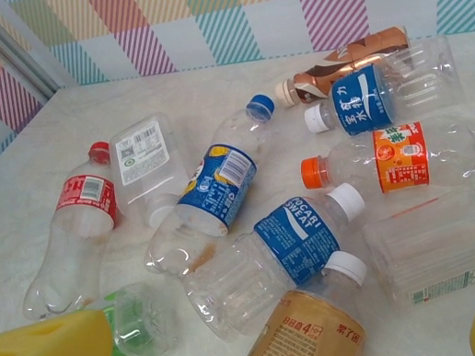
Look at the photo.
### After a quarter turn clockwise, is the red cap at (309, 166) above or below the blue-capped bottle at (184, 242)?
below

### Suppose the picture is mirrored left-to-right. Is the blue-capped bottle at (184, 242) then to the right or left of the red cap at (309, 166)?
right

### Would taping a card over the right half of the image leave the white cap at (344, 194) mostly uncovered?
no

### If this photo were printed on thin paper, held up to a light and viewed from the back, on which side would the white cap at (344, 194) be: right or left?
left

